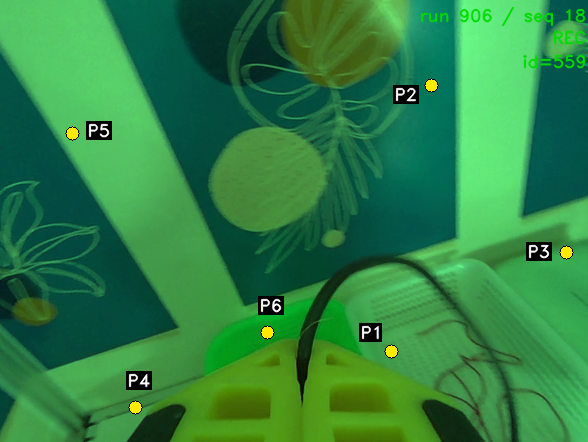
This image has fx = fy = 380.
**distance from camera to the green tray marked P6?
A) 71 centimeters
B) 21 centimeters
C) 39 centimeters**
A) 71 centimeters

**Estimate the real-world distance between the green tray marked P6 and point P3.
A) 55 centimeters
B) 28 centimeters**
A) 55 centimeters

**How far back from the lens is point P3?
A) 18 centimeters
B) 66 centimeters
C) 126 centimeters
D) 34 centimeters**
B) 66 centimeters

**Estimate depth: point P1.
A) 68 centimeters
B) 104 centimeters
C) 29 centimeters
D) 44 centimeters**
A) 68 centimeters

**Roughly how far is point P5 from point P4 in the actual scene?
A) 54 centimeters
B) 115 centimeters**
A) 54 centimeters

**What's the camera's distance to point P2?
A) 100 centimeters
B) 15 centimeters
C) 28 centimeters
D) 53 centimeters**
D) 53 centimeters

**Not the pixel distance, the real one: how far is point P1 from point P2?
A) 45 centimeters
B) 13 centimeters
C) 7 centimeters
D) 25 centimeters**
A) 45 centimeters

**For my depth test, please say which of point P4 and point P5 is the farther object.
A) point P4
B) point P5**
A) point P4

